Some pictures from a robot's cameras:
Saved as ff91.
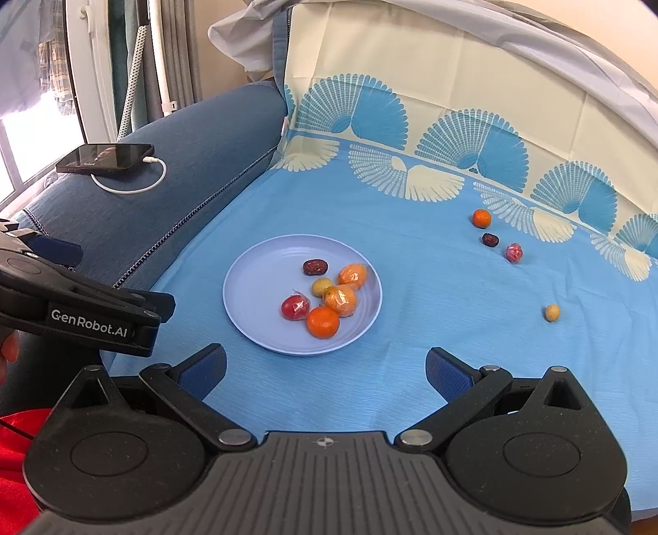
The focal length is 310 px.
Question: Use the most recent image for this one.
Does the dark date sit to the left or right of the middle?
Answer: right

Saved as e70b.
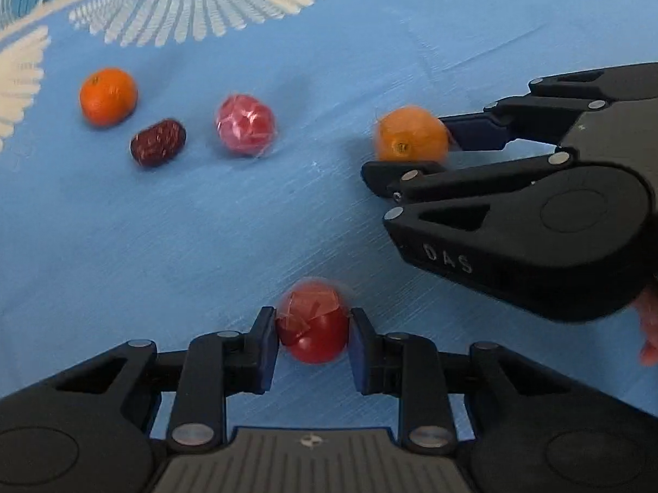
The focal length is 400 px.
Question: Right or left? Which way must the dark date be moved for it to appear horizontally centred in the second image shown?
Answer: right

